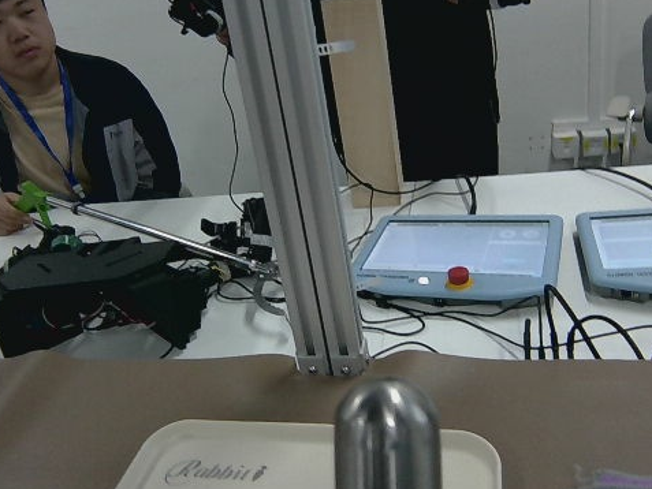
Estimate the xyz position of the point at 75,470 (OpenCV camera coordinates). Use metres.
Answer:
(-0.215, 0.194, 0.558)

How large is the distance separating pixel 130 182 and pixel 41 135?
0.206m

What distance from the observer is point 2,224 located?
1284mm

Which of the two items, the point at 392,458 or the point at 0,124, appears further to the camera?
the point at 0,124

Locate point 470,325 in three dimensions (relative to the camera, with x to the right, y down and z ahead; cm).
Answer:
(18.0, 10.1, 79.2)

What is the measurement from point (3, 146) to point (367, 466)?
142.4cm

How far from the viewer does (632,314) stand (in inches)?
29.51

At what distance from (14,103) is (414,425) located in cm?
139.8

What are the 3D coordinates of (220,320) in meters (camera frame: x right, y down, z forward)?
(-0.149, 0.107, 0.907)

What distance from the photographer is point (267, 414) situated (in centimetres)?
57.4

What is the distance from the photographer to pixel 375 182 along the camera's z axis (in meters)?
1.195

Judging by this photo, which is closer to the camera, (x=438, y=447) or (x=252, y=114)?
(x=438, y=447)

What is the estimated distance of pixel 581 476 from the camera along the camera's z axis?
0.459m

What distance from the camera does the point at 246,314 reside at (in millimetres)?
909

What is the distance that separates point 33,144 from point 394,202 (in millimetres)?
795

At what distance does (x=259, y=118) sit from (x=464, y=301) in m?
0.440

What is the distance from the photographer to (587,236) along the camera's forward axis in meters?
0.864

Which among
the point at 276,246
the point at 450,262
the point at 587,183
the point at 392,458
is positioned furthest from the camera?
the point at 587,183

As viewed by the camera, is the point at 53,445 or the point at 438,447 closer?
the point at 438,447

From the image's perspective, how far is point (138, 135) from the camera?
56.20 inches

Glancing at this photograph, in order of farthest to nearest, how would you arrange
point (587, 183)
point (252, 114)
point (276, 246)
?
point (587, 183)
point (276, 246)
point (252, 114)

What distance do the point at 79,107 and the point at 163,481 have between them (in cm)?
103.4

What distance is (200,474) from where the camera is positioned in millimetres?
527
